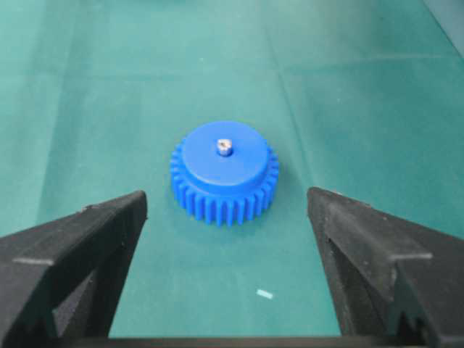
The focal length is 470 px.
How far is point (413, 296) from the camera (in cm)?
8.8
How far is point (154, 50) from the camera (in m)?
0.54
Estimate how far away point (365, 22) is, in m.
0.59
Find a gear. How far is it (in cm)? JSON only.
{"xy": [225, 166], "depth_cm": 37.9}
